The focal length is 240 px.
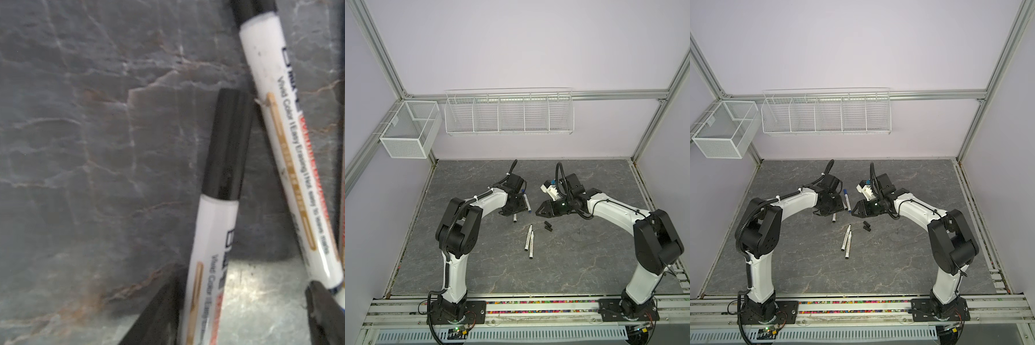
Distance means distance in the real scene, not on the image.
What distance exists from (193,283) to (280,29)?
8.9 cm

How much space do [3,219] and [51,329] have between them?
0.042 meters

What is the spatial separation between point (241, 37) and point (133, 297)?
0.098 m

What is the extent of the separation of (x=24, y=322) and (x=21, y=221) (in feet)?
0.116

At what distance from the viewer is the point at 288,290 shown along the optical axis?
10.5 centimetres

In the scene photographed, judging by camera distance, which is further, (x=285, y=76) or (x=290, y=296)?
(x=290, y=296)

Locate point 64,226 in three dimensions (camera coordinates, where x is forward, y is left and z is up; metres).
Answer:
(0.097, 0.035, -0.017)

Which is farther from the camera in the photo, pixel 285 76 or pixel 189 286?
pixel 189 286

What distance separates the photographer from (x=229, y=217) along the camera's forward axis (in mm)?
85

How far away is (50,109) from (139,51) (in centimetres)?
3.2

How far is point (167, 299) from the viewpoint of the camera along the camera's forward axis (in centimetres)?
8.8

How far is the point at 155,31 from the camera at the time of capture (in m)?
0.082

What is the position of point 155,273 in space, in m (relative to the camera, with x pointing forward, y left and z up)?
(0.102, 0.005, -0.036)

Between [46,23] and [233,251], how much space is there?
0.316 ft

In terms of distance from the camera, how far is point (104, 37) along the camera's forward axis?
83 mm

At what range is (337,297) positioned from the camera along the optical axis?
9.7cm

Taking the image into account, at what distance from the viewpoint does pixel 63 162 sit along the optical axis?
92 mm

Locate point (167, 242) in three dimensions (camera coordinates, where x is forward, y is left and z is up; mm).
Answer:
(99, 1, -25)

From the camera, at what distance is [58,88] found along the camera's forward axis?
0.087 meters

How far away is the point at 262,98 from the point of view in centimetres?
7.7
